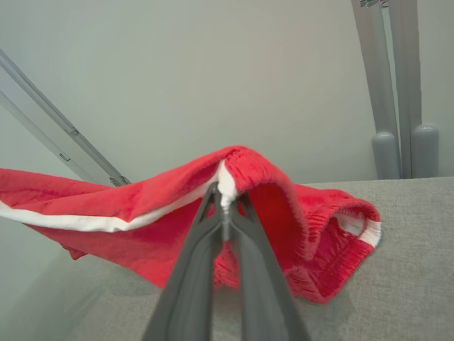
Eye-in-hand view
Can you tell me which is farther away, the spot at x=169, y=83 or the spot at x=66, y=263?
The more distant is the spot at x=169, y=83.
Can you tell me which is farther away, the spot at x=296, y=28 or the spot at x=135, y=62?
The more distant is the spot at x=135, y=62.
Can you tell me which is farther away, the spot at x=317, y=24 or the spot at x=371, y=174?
The more distant is the spot at x=371, y=174.
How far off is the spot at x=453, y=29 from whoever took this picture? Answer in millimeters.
Approximately 309 millimeters.
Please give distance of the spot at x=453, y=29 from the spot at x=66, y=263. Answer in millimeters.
It comes to 693 millimeters.
